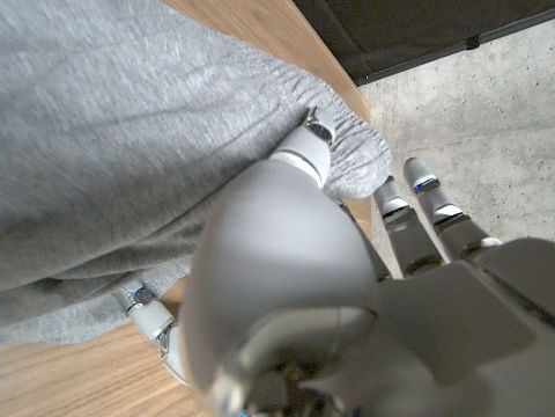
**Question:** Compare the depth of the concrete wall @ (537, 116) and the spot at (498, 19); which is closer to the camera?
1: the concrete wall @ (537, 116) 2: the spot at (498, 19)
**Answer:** 2

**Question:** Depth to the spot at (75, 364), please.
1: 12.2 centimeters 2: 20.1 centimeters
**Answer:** 2

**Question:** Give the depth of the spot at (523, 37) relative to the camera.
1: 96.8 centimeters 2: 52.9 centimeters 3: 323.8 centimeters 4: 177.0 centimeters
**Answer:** 2

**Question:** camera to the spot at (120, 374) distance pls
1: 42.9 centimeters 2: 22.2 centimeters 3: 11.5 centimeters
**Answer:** 2

